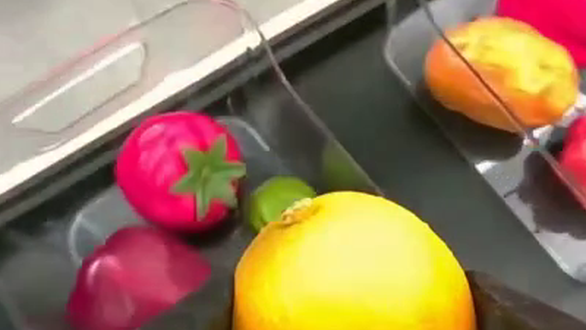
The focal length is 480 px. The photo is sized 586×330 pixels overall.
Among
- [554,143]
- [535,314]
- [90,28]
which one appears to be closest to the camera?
[535,314]

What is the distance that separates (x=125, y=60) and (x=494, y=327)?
22.0 centimetres

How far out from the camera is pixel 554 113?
28.6 cm

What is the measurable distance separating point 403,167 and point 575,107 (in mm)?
133

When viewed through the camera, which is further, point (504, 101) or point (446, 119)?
point (446, 119)

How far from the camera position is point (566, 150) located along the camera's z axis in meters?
0.290

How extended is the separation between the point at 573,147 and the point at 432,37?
0.129 metres

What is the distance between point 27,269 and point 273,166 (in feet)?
0.564

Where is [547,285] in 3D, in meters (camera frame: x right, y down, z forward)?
(0.165, 0.078, 0.295)

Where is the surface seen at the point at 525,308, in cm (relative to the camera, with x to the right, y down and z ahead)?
(4.2, 2.6, 8.1)

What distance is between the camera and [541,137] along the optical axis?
1.072ft

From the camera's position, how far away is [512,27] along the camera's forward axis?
11.46 inches

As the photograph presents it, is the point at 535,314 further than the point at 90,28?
No

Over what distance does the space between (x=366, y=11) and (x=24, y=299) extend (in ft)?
0.982

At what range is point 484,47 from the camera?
11.45 inches

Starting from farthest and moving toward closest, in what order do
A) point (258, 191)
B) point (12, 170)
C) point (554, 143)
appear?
1. point (554, 143)
2. point (12, 170)
3. point (258, 191)

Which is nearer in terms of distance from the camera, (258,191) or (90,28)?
(258,191)

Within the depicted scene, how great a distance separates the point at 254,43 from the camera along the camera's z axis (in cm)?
26.1

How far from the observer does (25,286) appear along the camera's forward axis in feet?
0.982

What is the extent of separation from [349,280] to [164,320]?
1.30 inches

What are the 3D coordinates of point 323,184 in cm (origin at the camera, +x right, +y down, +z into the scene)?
(1.9, 1.2, 29.2)

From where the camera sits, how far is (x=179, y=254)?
251 mm

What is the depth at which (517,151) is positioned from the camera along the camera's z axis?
1.068 ft
